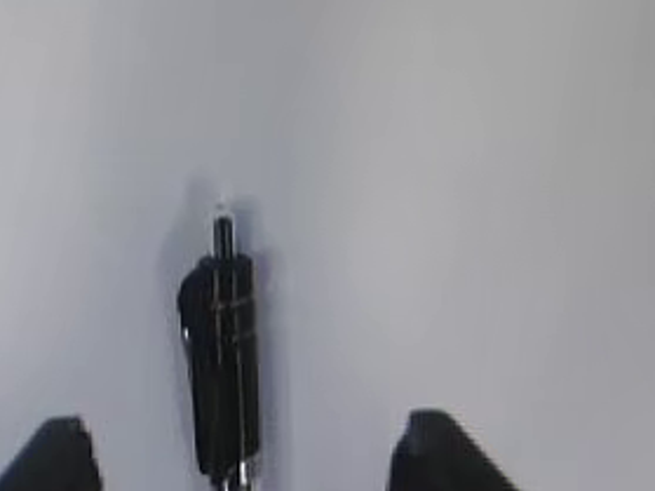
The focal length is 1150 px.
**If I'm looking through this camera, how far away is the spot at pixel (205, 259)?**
23.5 centimetres

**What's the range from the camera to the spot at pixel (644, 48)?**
23.0 centimetres

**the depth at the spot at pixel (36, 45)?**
22.9 centimetres

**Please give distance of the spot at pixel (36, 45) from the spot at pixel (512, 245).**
10.5 centimetres

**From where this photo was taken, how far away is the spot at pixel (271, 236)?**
23.9 centimetres

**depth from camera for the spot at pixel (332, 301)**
24.2 centimetres

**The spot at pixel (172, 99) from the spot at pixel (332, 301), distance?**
5.4 centimetres

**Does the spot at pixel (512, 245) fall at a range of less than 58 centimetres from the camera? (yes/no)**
Yes

